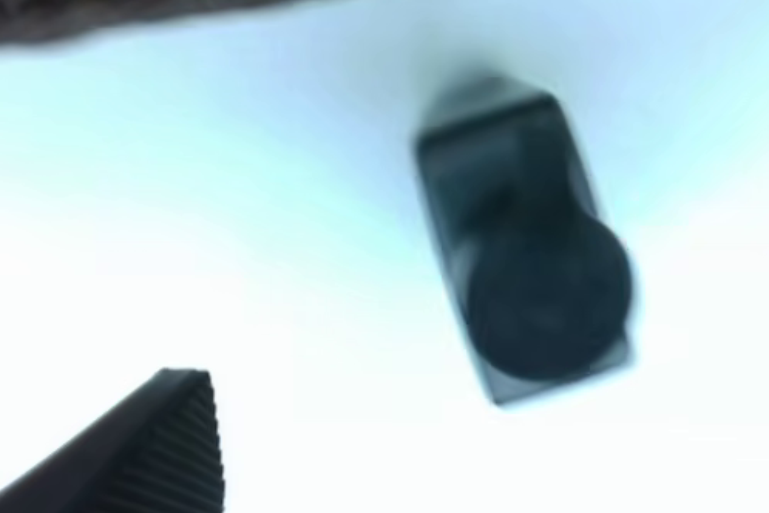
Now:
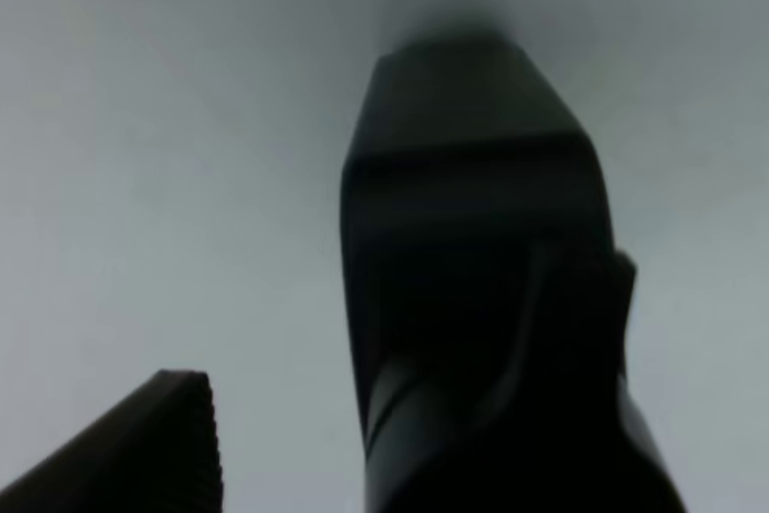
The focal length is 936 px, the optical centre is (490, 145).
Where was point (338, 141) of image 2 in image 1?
[405, 176]
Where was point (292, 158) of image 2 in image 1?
[374, 195]
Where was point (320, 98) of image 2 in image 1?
[386, 147]
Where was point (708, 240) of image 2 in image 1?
[696, 198]
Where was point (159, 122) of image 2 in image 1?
[276, 187]
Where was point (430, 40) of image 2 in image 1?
[457, 90]
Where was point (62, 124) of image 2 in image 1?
[209, 202]
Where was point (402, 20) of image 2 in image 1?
[434, 79]
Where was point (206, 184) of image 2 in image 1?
[316, 227]
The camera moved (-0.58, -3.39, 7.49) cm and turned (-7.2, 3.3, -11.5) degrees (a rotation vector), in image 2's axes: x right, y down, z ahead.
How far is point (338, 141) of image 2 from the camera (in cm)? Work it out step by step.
In image 1: (405, 176)
Lens distortion: small
Corrected for the turn = (405, 176) rotated by (7.2, -3.3, 11.5) degrees = (357, 35)
Disparity in y = 35 - 141 = -106 px
Pixels from centre = 35 - 145 = -110 px
Depth = (focal length * move down - pixels from centre * move ahead) / disparity = (936 * (-3.39) - (-110) * 7.49) / (-106) = (-3173.04 - (-823.9)) / (-106) = -2349.14 / (-106) = 22.2 cm
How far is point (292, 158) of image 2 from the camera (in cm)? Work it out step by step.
In image 1: (374, 195)
Lens distortion: small
Corrected for the turn = (374, 195) rotated by (7.2, -3.3, 11.5) degrees = (323, 48)
Disparity in y = 48 - 158 = -110 px
Pixels from centre = 48 - 145 = -97 px
Depth = (focal length * move down - pixels from centre * move ahead) / disparity = (936 * (-3.39) - (-97) * 7.49) / (-110) = (-3173.04 - (-726.53)) / (-110) = -2446.51 / (-110) = 22.2 cm
